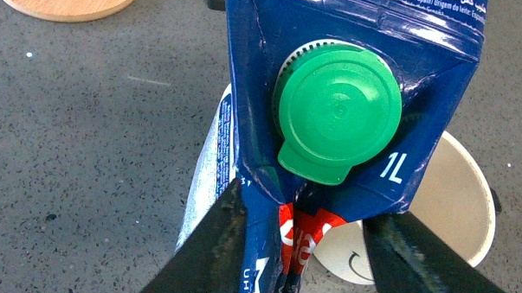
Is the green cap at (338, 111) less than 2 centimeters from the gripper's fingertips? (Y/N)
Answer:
N
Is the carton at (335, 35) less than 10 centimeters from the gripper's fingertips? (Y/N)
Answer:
Y
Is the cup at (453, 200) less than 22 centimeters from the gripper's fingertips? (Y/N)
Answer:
Y
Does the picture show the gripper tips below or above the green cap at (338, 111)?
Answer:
below
